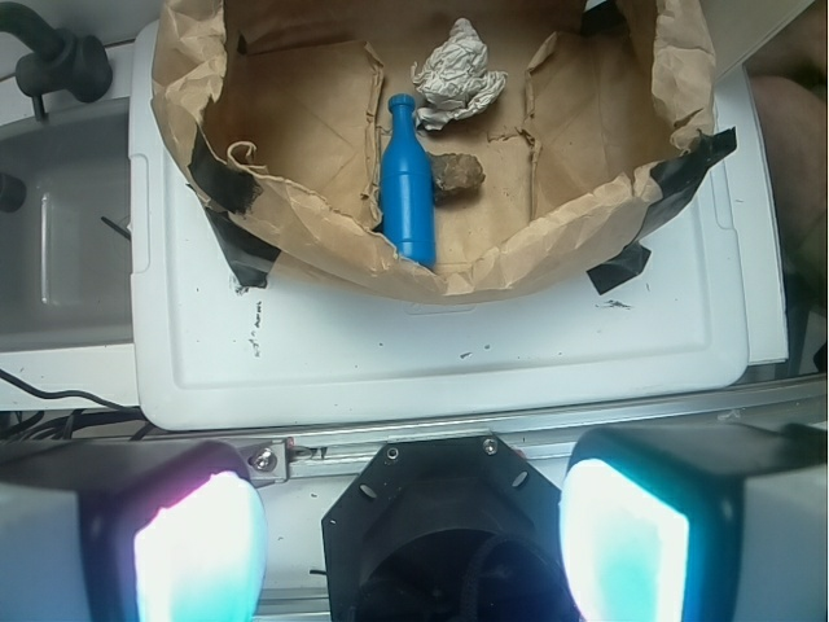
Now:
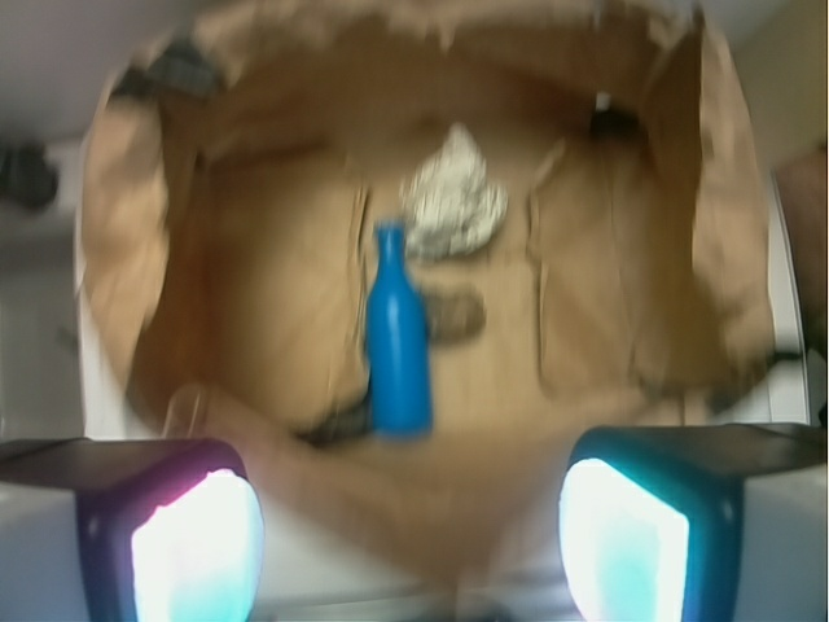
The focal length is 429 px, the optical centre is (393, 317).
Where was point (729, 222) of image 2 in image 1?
[680, 58]
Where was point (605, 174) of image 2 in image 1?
[593, 68]
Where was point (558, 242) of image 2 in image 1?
[550, 124]
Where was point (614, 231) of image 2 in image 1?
[600, 116]
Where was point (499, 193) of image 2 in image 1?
[498, 73]
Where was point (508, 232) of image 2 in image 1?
[506, 114]
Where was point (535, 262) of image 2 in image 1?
[529, 140]
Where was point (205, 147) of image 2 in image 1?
[248, 32]
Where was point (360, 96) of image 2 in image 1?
out of view
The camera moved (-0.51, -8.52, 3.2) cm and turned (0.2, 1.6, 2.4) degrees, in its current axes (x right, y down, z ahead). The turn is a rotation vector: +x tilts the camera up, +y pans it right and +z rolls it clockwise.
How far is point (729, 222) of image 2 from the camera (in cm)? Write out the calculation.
In image 1: (680, 58)
Lens distortion: too large to triangulate
Depth by eye ≈ 14.8 cm
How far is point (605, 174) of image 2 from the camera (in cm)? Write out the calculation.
In image 1: (593, 68)
Lens distortion: too large to triangulate
Depth by eye ≈ 24.0 cm
